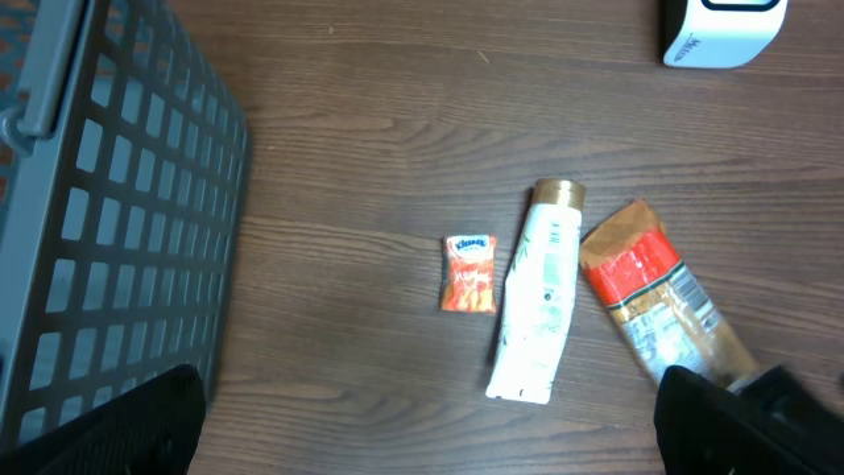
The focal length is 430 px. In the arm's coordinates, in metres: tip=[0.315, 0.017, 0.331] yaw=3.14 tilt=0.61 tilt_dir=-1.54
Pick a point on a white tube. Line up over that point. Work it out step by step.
White tube: at (541, 284)
Where the gripper would land: (429, 323)
Offset right in the picture ~ 0.104 m
Offset up in the picture ~ 0.038 m
Picture right, in the arm's axes = (cos(yaw), sin(yaw)) = (cos(3.14), sin(3.14)) = (-1.000, 0.002)
Picture up, in the arm's axes = (-sin(yaw), cos(yaw)) = (-0.002, -1.000)
Move = offset right * picture right + offset up * picture up = 0.104 * (-1.000, 0.002) + 0.038 * (-0.002, -1.000) = (-0.104, -0.038) m
Goal = tip + move = (0.315, 0.017) + (-0.104, -0.038) = (0.211, -0.021) m
Length of the move = sqrt((-0.104)**2 + (-0.038)**2) = 0.111 m
Already lined up (within 0.02 m)? 0.111 >= 0.02, so no
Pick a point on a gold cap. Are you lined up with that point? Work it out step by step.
Gold cap: at (555, 191)
Where the gripper would land: (429, 323)
Offset right in the picture ~ 0.120 m
Offset up in the picture ~ 0.126 m
Picture right, in the arm's axes = (cos(yaw), sin(yaw)) = (cos(3.14), sin(3.14)) = (-1.000, 0.002)
Picture up, in the arm's axes = (-sin(yaw), cos(yaw)) = (-0.002, -1.000)
Move = offset right * picture right + offset up * picture up = 0.120 * (-1.000, 0.002) + 0.126 * (-0.002, -1.000) = (-0.120, -0.126) m
Goal = tip + move = (0.315, 0.017) + (-0.120, -0.126) = (0.195, -0.109) m
Length of the move = sqrt((-0.120)**2 + (-0.126)**2) = 0.174 m
Lined up (within 0.02 m)? 0.174 >= 0.02, so no
